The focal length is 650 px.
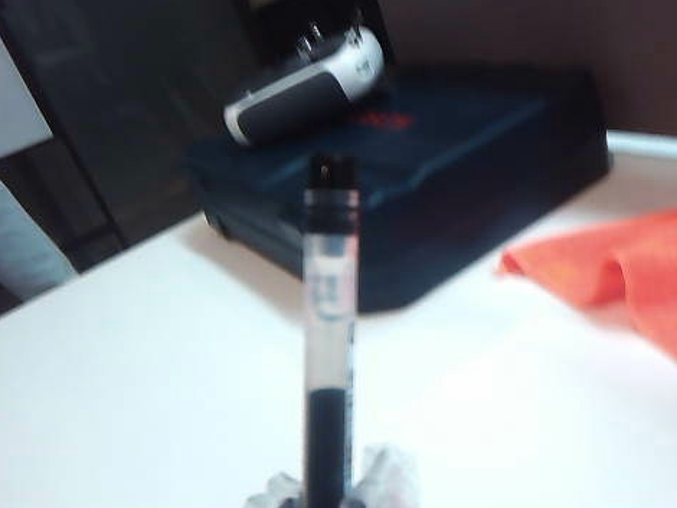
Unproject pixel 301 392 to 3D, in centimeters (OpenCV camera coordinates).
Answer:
(-2.4, 9.0, 42.7)

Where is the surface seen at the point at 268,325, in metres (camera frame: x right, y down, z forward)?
(-0.055, 0.057, 0.518)

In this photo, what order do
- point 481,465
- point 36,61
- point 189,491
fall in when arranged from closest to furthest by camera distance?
point 481,465, point 189,491, point 36,61

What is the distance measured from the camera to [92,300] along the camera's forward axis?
693 mm

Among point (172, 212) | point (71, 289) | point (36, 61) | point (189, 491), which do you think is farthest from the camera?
point (172, 212)

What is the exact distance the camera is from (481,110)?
0.514 m

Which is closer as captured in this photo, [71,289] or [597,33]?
[597,33]

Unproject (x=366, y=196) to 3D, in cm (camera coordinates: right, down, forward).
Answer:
(1.9, -3.9, 44.3)

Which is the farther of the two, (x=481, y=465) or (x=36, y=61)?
(x=36, y=61)

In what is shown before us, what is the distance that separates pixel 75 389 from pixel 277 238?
0.198 meters

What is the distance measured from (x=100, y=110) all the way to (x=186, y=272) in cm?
197.8

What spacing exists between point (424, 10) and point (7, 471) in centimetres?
54.9

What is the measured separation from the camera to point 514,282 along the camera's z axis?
1.474 feet

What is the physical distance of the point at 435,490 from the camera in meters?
0.319

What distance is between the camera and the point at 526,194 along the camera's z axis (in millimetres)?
494

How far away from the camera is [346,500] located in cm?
9.0

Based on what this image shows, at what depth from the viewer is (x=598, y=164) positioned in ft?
1.732

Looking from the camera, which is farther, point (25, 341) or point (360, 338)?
point (25, 341)

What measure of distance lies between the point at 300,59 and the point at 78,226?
2040mm

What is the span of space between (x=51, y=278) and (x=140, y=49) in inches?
49.46

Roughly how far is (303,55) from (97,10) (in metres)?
2.016

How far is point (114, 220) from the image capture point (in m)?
2.518

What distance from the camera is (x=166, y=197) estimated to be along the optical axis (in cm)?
265.2
